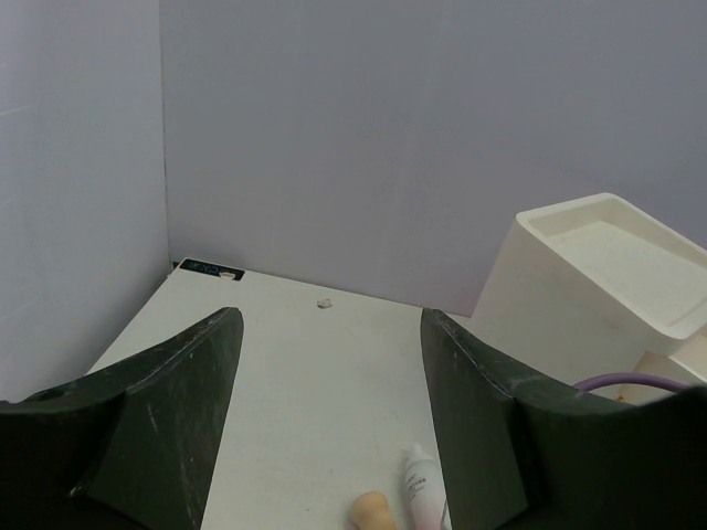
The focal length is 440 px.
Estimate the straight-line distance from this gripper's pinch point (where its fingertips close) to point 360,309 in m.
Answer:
0.605

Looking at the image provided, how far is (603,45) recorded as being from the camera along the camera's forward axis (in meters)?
0.554

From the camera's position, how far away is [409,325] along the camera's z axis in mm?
738

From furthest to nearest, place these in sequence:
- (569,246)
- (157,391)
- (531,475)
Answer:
(569,246) > (157,391) > (531,475)

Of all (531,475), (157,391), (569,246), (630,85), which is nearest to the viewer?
(531,475)

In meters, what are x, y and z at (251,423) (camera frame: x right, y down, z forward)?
(-0.113, 0.186, 0.520)

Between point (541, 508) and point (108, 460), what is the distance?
67mm

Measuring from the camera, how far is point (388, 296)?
78.9cm

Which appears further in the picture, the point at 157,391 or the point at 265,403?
the point at 265,403

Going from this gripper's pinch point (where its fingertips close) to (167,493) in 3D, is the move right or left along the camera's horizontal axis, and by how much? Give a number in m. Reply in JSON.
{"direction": "left", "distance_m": 0.032}

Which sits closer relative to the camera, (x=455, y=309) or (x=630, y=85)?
(x=630, y=85)

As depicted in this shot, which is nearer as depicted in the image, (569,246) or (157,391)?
(157,391)

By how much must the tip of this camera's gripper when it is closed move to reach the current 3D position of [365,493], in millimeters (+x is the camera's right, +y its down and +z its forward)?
(27, 228, 321)

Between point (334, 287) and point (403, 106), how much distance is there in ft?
1.096

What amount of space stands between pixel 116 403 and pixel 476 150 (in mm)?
646

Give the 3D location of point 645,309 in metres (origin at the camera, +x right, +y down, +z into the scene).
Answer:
(0.298, 0.040, 0.425)

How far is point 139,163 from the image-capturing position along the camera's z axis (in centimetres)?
62.6

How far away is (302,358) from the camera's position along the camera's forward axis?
62.7 centimetres

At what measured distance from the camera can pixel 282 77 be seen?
0.617 m

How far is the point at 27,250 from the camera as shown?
17.48 inches

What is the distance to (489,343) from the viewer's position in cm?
52.2

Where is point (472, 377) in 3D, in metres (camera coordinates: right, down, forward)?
(0.026, 0.022, 0.089)

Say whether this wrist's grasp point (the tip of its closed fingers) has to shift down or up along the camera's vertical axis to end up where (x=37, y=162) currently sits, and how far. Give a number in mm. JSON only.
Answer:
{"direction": "up", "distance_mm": 124}

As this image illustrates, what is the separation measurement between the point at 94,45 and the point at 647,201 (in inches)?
30.37

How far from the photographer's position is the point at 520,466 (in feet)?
0.211

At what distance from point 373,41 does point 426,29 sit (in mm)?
71

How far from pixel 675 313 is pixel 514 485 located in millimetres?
476
